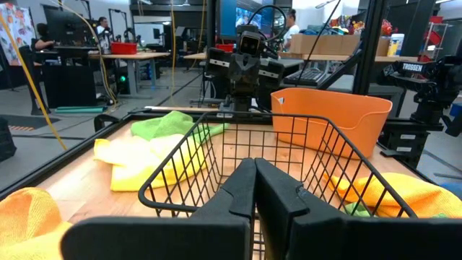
In the photo, the yellow towel located at <430, 201> is found to the right of the gripper.
The approach-axis offset between the TCP and the yellow towel located at <430, 201> is 17.0 centimetres.
For the fingers to point right at the yellow towel located at <430, 201>, the wrist-cam view says move down.
